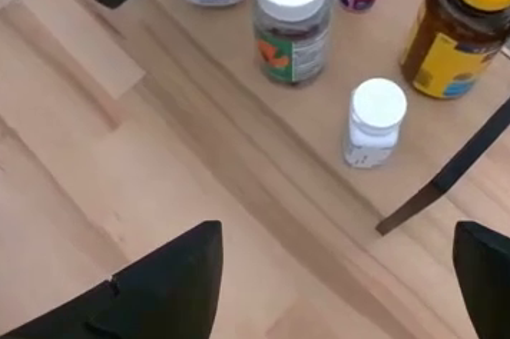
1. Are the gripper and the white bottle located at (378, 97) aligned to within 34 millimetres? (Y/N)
N
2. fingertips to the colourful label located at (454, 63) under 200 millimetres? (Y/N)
N
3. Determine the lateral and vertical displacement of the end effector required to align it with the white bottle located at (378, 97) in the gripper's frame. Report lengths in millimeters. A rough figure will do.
right 46, then down 22
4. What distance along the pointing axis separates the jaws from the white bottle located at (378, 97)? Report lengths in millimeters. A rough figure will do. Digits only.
234
